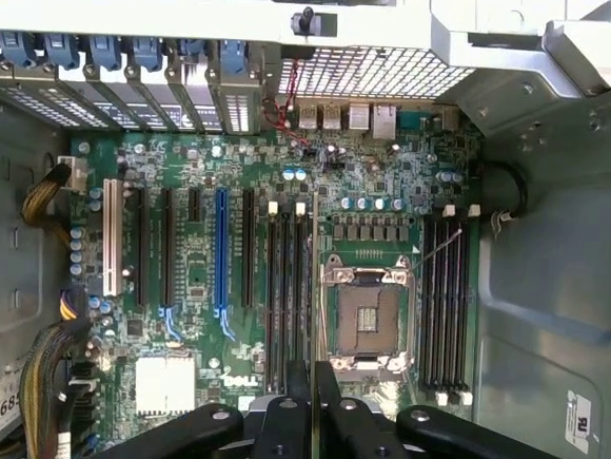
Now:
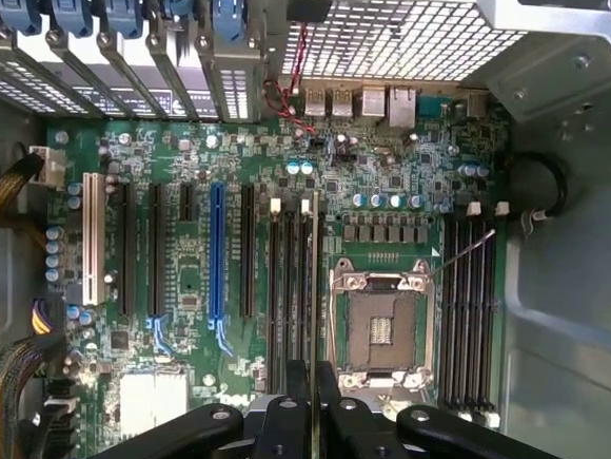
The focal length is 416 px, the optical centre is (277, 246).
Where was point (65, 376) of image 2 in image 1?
[87, 359]
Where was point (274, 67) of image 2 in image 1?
[271, 88]
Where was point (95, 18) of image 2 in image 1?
[123, 55]
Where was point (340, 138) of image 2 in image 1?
[330, 148]
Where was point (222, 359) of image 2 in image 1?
[226, 344]
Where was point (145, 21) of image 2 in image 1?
[164, 56]
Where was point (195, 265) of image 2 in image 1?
[202, 260]
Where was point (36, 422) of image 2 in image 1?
[62, 399]
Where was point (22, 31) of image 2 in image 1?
[64, 66]
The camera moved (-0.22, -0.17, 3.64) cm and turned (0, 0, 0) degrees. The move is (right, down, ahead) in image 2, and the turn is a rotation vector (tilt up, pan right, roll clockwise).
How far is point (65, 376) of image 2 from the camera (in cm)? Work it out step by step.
Same point in image 1: (87, 359)
Lens distortion: small
Corrected for the turn = (87, 359) rotated by (0, 0, 0) degrees = (87, 359)
Parallax in x = 87 − 65 = 22 px
Pixels from centre = 87 − 277 = -190 px
Depth = (focal length × move right − pixels from centre × move ahead) ÷ parallax = (416 × (-0.22) − (-190) × 3.64) ÷ 22 = (-91.52 − (-691.6)) ÷ 22 = 600.08 ÷ 22 = 27.3 cm
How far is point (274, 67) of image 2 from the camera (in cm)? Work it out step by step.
Same point in image 1: (271, 88)
Lens distortion: small
Corrected for the turn = (271, 88) rotated by (0, 0, 0) degrees = (271, 88)
Parallax in y = 88 − 67 = 21 px
Pixels from centre = 88 − 246 = -158 px
Depth = (focal length × move down − pixels from centre × move ahead) ÷ parallax = (416 × (-0.17) − (-158) × 3.64) ÷ 21 = (-70.72 − (-575.12)) ÷ 21 = 504.4 ÷ 21 = 24.0 cm
